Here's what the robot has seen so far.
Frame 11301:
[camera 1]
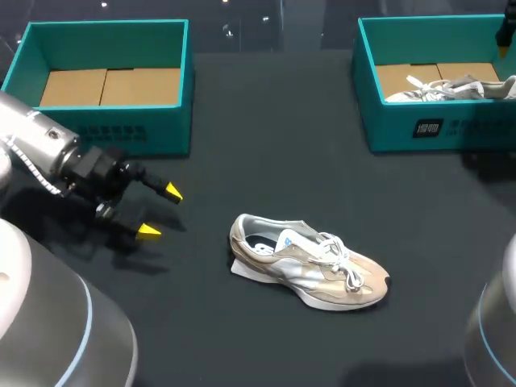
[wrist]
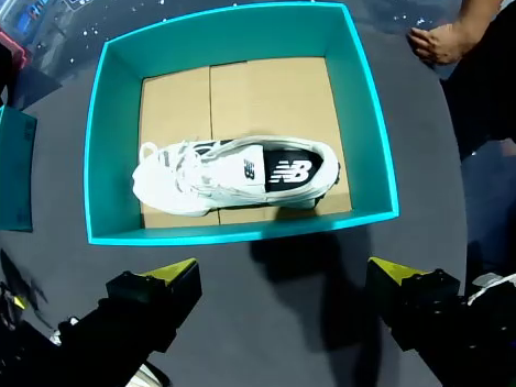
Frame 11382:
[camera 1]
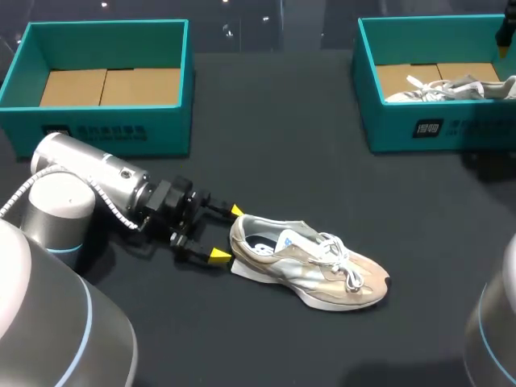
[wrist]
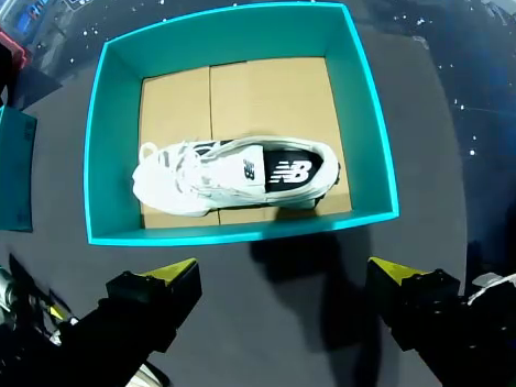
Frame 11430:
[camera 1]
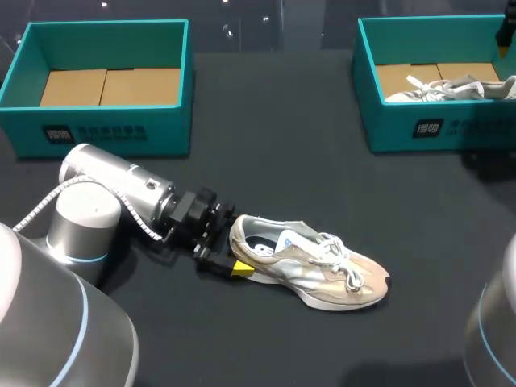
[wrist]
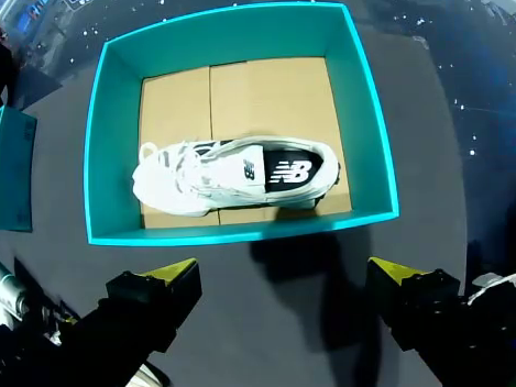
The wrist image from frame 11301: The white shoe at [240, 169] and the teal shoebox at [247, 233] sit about 75 mm from each other.
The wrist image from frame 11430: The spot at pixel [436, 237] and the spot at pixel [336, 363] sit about 309 mm from each other.
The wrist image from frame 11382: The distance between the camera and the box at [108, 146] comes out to 289 mm.
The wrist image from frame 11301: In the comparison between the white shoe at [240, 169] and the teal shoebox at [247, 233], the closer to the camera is the teal shoebox.
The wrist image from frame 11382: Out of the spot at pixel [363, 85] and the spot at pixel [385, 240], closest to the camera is the spot at pixel [363, 85].
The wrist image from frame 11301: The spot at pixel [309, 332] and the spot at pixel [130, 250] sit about 349 mm from each other.
